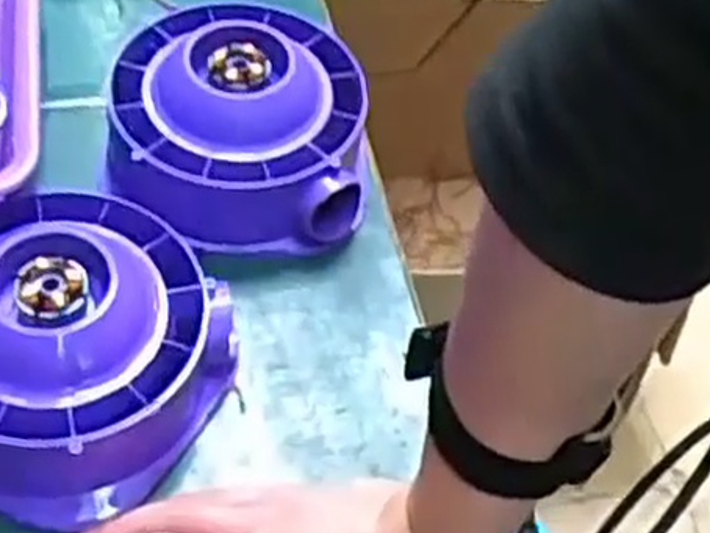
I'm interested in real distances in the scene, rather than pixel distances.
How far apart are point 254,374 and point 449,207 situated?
1096 millimetres

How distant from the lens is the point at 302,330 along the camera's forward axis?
21.40 inches

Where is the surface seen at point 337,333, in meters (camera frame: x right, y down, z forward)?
(-0.009, 0.031, 0.543)

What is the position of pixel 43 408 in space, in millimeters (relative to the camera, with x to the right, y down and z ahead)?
(-123, 56, 453)

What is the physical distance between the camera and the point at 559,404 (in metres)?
0.38

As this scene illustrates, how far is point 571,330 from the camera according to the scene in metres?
0.37

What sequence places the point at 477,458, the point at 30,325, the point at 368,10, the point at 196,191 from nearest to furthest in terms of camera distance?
the point at 477,458 → the point at 30,325 → the point at 196,191 → the point at 368,10

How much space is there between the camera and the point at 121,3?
668 millimetres

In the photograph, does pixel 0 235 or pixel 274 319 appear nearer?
pixel 0 235

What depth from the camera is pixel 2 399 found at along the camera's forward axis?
0.45 m

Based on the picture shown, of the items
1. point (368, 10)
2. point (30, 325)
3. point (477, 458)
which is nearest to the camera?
point (477, 458)

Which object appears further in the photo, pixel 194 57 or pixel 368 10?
pixel 368 10

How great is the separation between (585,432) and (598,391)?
0.63 inches

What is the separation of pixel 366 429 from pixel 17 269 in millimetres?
166

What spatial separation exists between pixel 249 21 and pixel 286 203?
3.96 inches

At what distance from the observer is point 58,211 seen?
51.0cm

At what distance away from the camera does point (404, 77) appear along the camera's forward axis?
137.5cm

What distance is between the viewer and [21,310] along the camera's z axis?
1.496 feet

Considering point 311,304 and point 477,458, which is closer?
point 477,458

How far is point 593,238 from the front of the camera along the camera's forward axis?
0.982ft

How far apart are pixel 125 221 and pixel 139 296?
5.4 cm

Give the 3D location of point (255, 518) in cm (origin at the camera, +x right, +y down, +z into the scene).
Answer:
(-4.0, 10.0, 46.1)

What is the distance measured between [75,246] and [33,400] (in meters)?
0.07
